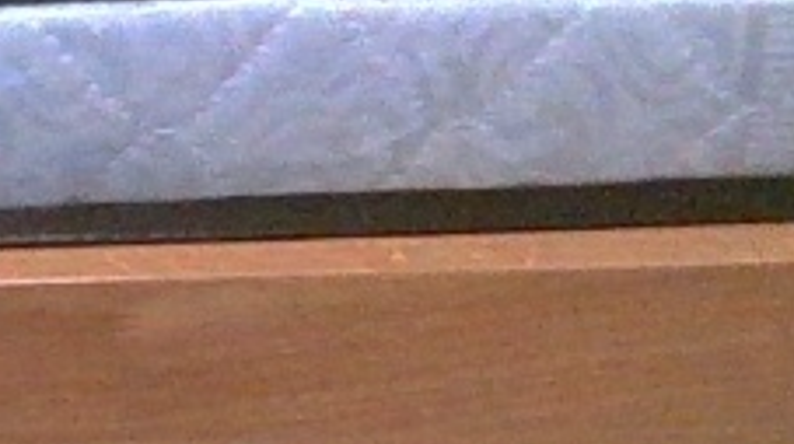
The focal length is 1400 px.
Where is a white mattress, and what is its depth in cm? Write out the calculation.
Position in the image: (302, 96)
Edges: (209, 1), (216, 197)
Span in the image = √((216 − 209)² + (197 − 1)²) = 196 px
True span ≈ 5.4 cm
Distance from the camera = focal length × true span ÷ span in the image = 1400 × 5.4 ÷ 196 = 38.6 cm
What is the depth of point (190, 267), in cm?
36.7
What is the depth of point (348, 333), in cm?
37.2
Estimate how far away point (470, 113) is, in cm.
37.4
